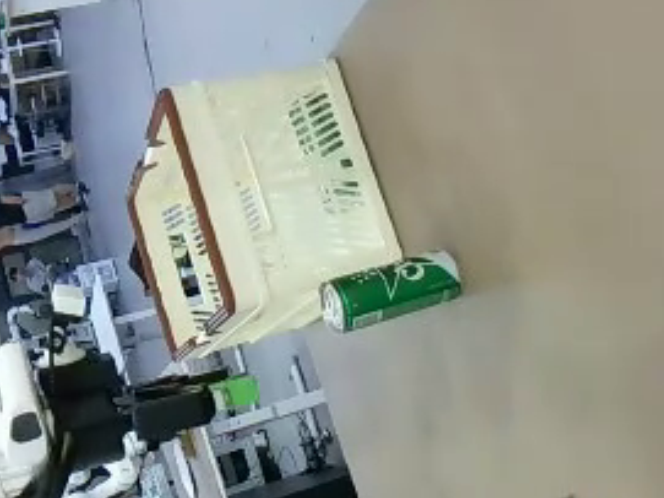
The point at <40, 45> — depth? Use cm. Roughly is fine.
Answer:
563 centimetres.
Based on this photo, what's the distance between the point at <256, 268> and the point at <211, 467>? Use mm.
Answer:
2480 millimetres.
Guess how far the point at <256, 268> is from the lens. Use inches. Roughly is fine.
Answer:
35 inches.
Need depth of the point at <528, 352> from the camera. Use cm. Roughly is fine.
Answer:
78 centimetres.
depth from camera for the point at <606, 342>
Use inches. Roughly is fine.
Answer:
27 inches.
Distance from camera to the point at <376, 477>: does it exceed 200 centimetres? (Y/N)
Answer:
N.
